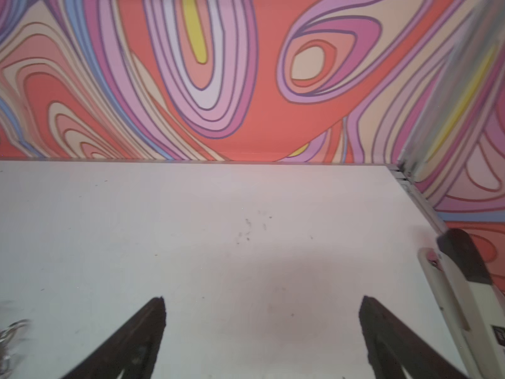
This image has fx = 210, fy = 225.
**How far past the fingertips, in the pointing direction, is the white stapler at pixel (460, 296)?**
Around 3.9 inches forward.

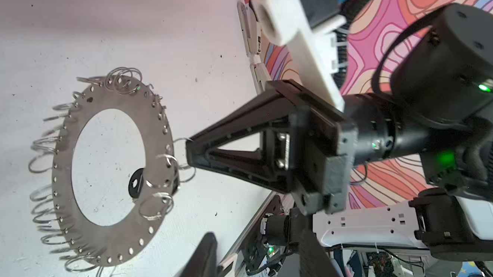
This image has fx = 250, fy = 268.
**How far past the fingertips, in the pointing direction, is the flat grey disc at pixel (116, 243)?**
Around 6.0 inches forward.

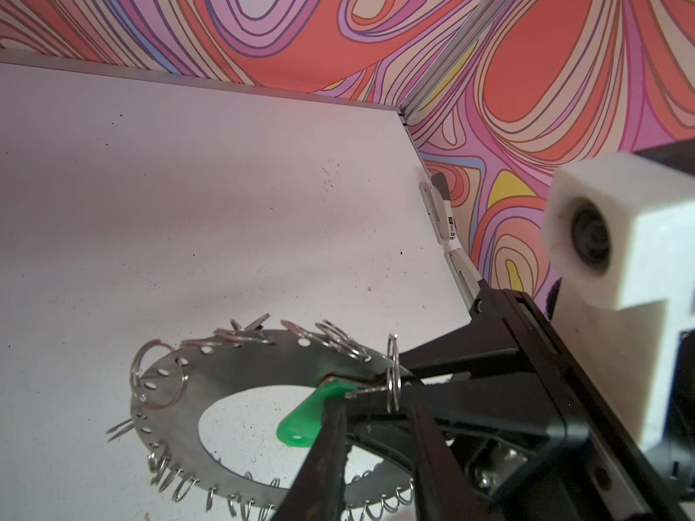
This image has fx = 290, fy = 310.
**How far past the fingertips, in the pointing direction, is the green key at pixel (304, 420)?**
Around 0.6 inches forward.

